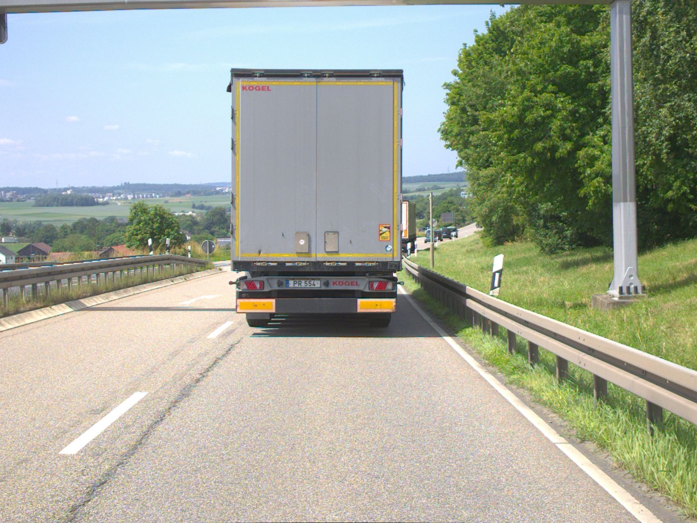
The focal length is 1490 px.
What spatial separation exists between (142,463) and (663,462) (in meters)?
3.47

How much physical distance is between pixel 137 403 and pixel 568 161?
34.3 metres

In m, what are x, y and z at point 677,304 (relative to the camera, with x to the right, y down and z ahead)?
(5.48, 0.71, 24.96)

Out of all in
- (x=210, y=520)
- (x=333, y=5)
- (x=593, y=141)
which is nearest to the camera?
(x=210, y=520)

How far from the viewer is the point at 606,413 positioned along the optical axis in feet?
38.8

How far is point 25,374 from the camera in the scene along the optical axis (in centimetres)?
1663

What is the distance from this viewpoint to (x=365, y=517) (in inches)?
324

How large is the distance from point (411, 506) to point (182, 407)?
17.4 feet

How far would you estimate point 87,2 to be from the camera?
93.5 feet

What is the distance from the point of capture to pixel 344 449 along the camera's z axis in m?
10.9

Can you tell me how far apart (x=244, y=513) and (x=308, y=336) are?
47.0 feet

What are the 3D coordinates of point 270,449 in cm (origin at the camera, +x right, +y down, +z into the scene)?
(-57, 135, 1079)

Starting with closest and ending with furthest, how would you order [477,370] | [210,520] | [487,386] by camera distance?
[210,520]
[487,386]
[477,370]

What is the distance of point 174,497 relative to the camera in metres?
8.83

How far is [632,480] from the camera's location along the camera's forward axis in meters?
9.53

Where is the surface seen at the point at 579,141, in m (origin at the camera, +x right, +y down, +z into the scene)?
(6.89, -3.57, 44.68)

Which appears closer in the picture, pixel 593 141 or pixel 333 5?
pixel 333 5

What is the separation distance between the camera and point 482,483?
9.36 meters

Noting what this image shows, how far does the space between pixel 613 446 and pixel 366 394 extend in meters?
4.40

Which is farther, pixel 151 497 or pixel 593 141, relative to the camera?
pixel 593 141

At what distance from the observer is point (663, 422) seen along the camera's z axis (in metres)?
9.85

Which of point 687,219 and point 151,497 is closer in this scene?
point 151,497

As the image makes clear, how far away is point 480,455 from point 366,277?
14.0 metres
